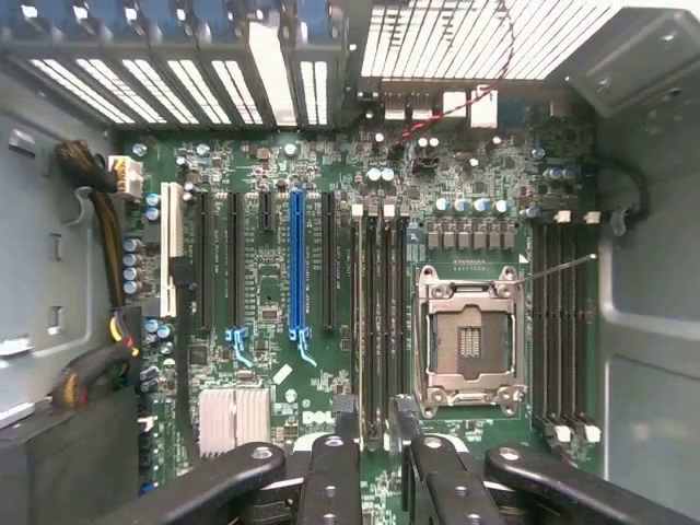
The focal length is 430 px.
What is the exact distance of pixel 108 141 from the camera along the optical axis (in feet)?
0.913

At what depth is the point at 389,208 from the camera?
10.78 inches

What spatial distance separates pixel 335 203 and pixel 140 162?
0.132 metres

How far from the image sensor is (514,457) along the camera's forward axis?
0.316 feet

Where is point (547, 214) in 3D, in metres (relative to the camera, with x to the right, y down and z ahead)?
(0.129, -0.035, 0.279)

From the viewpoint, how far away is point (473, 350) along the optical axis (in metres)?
0.292

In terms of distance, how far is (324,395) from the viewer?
0.290 metres

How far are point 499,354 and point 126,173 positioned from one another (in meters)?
0.268

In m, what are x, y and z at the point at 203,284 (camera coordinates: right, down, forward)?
(-0.094, 0.011, 0.279)

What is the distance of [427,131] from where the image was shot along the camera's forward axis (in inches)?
11.58

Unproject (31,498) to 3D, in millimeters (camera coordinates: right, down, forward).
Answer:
(-127, 92, 170)

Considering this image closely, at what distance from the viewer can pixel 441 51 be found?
228 millimetres

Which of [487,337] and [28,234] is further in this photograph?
[487,337]

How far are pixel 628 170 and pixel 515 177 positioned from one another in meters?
0.067

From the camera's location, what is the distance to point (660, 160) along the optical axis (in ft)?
0.806

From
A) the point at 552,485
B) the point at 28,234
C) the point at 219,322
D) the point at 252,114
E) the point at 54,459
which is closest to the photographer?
the point at 552,485

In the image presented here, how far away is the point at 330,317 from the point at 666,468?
21.3 centimetres

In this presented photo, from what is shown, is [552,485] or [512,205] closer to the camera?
[552,485]

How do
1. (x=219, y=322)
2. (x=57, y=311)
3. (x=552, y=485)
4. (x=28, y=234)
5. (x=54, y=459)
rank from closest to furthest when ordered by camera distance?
(x=552, y=485), (x=54, y=459), (x=28, y=234), (x=57, y=311), (x=219, y=322)

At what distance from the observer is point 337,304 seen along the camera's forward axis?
29.1 cm

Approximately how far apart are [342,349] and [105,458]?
14.8 cm

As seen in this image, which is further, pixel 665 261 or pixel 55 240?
pixel 665 261

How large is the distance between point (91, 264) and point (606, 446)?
357 millimetres
